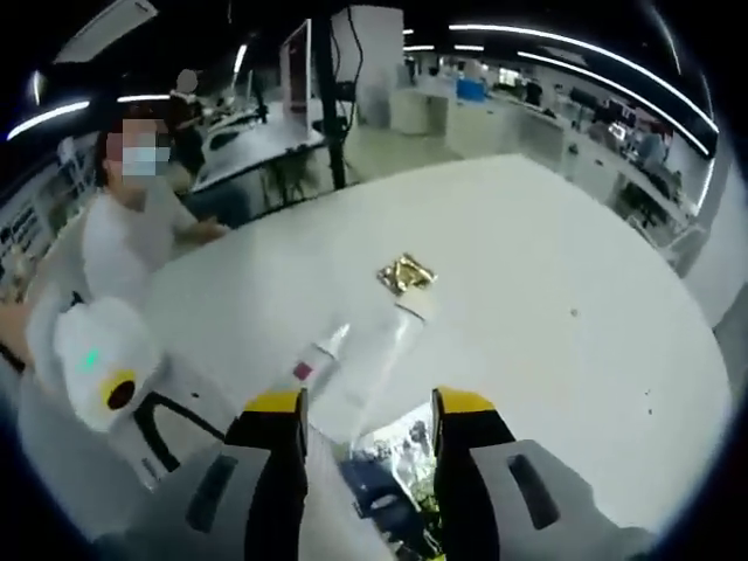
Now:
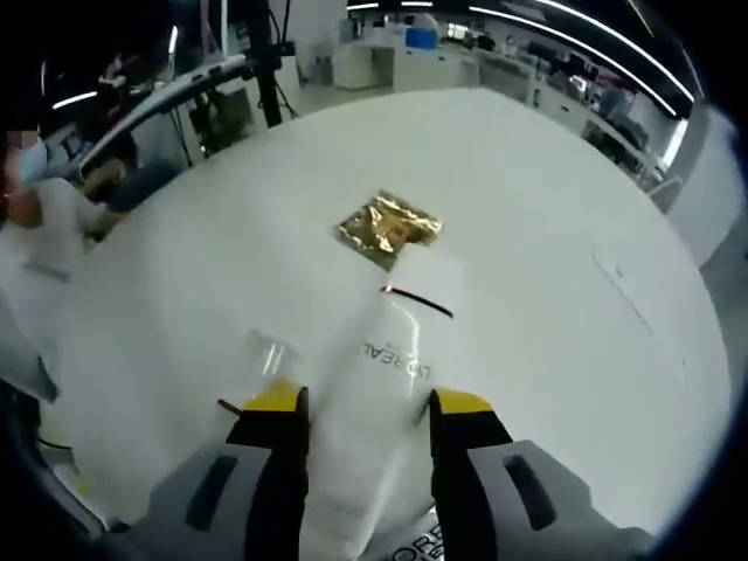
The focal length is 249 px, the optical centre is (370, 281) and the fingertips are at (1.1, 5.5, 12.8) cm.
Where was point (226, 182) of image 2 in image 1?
[305, 232]
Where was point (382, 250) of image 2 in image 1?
[400, 289]
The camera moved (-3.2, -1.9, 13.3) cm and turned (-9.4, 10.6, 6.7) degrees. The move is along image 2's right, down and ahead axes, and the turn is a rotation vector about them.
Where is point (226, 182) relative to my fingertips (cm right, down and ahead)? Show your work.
In image 1: (305, 232)
Lens distortion: too large to triangulate
Estimated depth: about 23.4 cm
Right of the camera: about -16.5 cm
Down from the camera: about -11.3 cm
Offset = (right, down, depth) - fingertips = (-16.5, -11.3, 23.4) - (1.1, 5.5, 12.8) = (-17.6, -16.8, 10.6) cm
Between the fingers? no
